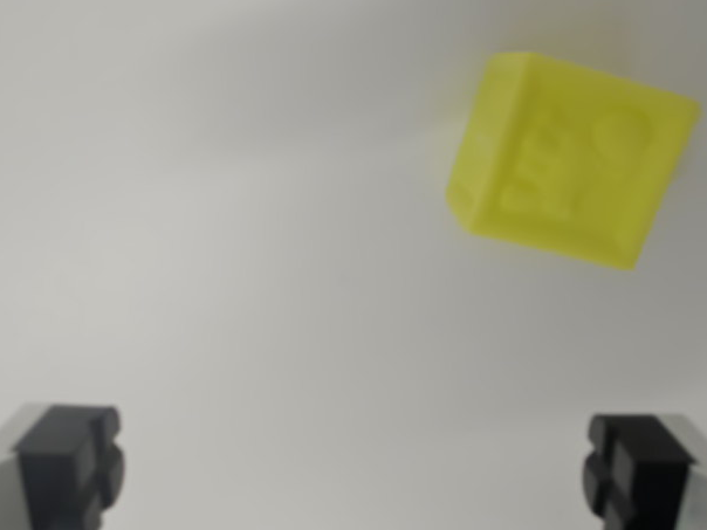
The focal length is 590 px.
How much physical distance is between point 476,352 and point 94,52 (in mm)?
190

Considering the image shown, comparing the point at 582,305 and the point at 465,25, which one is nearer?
the point at 465,25

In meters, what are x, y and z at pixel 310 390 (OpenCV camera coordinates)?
(-0.019, 0.055, 0.258)

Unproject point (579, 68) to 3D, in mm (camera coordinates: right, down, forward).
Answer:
(66, -57, 173)

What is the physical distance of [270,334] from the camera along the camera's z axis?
250mm

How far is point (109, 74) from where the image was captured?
0.22 m

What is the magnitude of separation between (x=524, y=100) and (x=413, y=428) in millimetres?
153

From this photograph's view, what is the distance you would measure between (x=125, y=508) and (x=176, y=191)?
152mm

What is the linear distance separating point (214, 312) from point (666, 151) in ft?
0.57

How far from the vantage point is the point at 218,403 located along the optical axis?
26.0 centimetres

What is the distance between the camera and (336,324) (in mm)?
249

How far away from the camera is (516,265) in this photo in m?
0.24

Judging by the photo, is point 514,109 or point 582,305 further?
point 582,305

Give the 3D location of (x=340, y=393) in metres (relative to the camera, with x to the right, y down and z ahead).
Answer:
(-0.006, 0.056, 0.258)

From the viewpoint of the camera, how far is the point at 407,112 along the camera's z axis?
22.4cm

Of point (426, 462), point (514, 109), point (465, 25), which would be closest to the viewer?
point (514, 109)

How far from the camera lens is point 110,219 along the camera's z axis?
0.24 m

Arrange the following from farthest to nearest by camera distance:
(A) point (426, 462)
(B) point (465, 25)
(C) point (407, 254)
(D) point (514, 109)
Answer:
1. (A) point (426, 462)
2. (C) point (407, 254)
3. (B) point (465, 25)
4. (D) point (514, 109)

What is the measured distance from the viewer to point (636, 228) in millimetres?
182

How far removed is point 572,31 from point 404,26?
0.06 meters

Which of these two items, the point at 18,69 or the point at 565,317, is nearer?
the point at 18,69

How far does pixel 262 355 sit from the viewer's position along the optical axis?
253 millimetres

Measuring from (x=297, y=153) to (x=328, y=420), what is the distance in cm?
11.7
